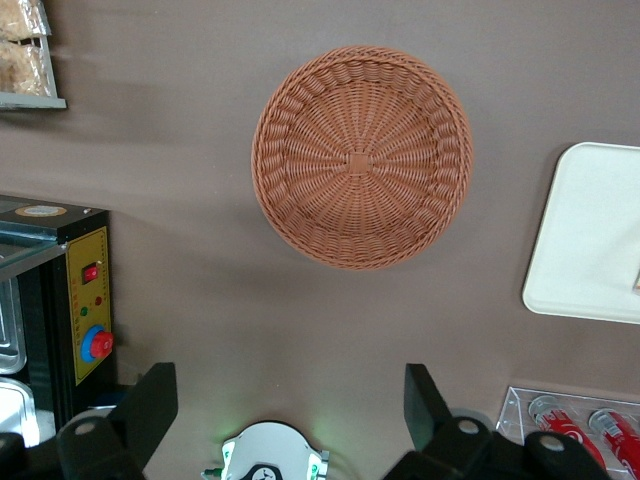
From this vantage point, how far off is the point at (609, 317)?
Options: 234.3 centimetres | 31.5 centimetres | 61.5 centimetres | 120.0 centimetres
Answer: 61.5 centimetres
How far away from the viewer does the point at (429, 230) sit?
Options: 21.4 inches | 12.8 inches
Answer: 21.4 inches
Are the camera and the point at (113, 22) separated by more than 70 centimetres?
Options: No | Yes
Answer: No
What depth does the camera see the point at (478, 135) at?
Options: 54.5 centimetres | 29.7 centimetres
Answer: 54.5 centimetres
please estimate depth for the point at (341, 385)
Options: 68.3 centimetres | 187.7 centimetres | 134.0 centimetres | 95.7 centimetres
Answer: 68.3 centimetres
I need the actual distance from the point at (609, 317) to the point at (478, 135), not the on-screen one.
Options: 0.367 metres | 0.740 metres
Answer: 0.367 metres
